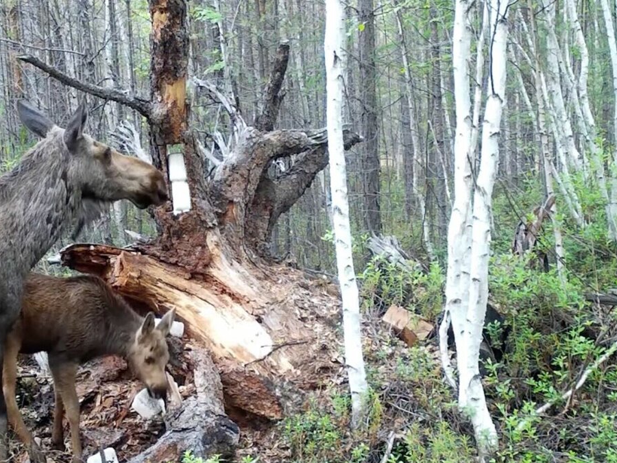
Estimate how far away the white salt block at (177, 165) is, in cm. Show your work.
Opposite edges: (175, 153), (178, 181)
Actual size ≈ 26.9 cm
Size in pixels = √((178 − 175)² + (181 − 153)²) = 28 px
Focal length ≈ 690 px
Depth = focal length × actual size / size in pixels = 690 × 26.9 / 28 = 662.9 cm
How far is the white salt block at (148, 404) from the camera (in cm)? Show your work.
Opposite edges: (135, 394), (164, 413)
Actual size ≈ 30.8 cm
Size in pixels = √((164 − 135)² + (413 − 394)²) = 35 px
Depth = focal length × actual size / size in pixels = 690 × 30.8 / 35 = 607.2 cm
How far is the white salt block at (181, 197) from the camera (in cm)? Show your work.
Opposite edges: (179, 181), (182, 212)
Actual size ≈ 29.5 cm
Size in pixels = √((182 − 179)² + (212 − 181)²) = 31 px
Depth = focal length × actual size / size in pixels = 690 × 29.5 / 31 = 656.6 cm
